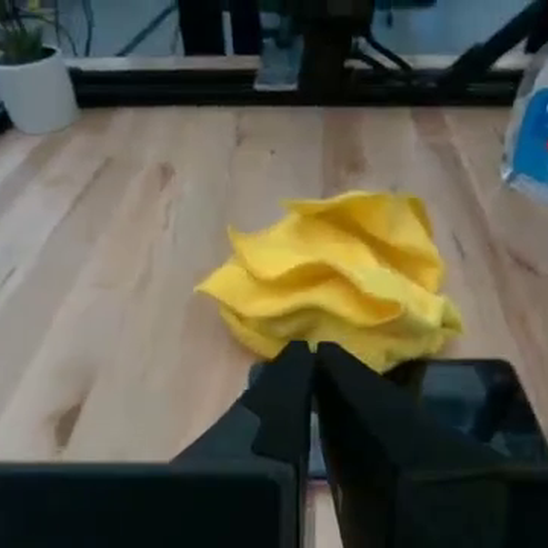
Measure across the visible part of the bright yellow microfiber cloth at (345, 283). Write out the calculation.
True span: about 14.0 cm
Edge pixels: (226, 322), (438, 254)
Apparent span = sqrt((438 - 226)^2 + (322 - 254)^2) = 223 px
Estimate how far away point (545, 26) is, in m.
0.509
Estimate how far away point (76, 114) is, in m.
0.571
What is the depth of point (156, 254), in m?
0.378
